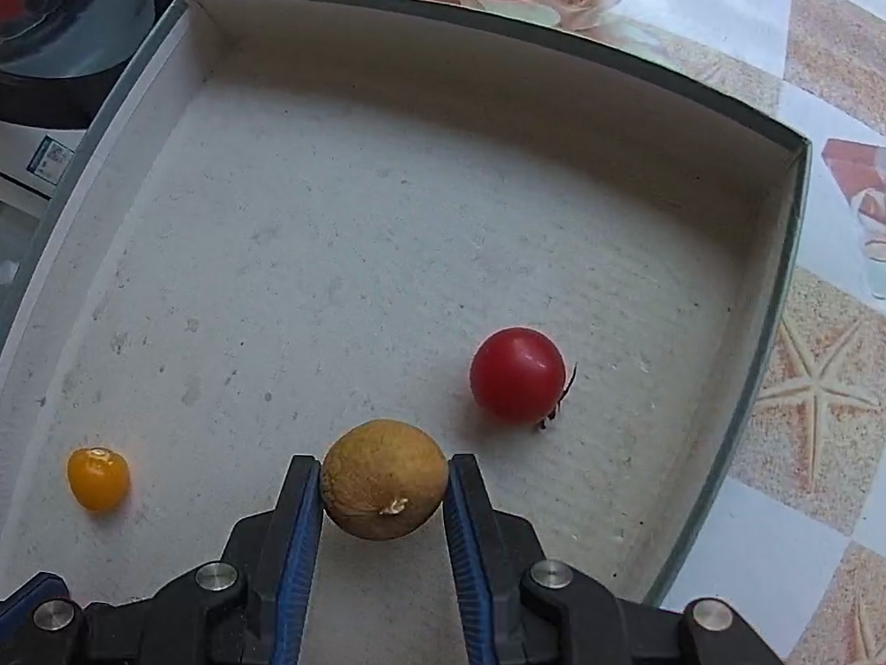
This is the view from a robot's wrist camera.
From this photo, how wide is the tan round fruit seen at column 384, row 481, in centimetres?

2.6

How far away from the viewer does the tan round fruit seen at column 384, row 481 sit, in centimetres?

10.4

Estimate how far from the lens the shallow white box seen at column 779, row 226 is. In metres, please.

0.101

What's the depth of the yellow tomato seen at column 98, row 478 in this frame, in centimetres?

15.2

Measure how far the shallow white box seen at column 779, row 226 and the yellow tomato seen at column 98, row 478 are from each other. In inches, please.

8.0

